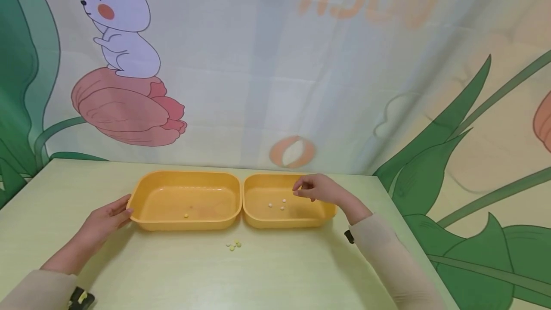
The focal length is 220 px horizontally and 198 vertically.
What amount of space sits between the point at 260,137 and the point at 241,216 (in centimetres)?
24.5

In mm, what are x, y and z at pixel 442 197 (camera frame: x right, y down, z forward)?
(403, 112, 536)

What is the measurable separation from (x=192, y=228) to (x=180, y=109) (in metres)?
0.315

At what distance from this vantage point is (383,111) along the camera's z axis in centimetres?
60.1

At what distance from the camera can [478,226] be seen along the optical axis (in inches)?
17.41

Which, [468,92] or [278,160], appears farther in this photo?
[278,160]

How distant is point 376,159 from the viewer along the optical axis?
0.741 meters

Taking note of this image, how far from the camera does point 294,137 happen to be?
0.654m

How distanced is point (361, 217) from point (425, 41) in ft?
1.432

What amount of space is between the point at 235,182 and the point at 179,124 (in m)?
0.223

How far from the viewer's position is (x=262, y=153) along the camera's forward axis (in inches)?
26.86

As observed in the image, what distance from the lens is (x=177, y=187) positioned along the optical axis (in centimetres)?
57.8

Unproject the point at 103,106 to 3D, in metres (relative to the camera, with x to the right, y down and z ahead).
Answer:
(-0.398, -0.126, 0.515)

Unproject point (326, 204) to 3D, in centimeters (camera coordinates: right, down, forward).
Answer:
(14.2, 15.3, 62.4)

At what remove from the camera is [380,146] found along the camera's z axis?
68.9 centimetres

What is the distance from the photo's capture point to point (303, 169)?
747 millimetres

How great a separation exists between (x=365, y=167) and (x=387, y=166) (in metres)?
0.067

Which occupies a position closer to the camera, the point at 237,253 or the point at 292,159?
the point at 237,253

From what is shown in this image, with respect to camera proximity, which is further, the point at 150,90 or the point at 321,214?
the point at 321,214

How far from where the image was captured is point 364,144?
2.239 ft

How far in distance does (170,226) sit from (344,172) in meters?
0.559
